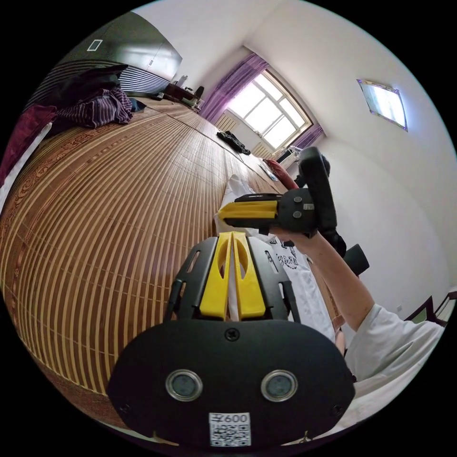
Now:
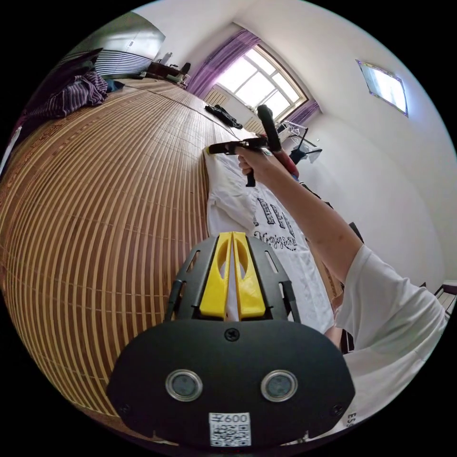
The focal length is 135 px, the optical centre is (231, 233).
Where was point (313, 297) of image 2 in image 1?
[313, 314]
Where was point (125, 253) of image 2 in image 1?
[152, 253]
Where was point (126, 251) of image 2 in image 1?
[153, 252]
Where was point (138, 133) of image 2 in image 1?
[161, 156]
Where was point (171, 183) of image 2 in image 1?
[189, 203]
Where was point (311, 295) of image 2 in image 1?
[310, 311]
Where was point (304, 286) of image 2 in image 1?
[304, 302]
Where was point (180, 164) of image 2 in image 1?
[196, 188]
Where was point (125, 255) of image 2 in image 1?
[152, 255]
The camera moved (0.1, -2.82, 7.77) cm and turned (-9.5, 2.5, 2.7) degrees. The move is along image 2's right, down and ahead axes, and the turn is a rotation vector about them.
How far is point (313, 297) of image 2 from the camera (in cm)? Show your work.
In image 1: (313, 314)
Lens distortion: too large to triangulate
Depth by eye ≈ 65.8 cm
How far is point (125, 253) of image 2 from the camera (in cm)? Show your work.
In image 1: (152, 253)
Lens distortion: too large to triangulate
Depth by eye ≈ 21.2 cm
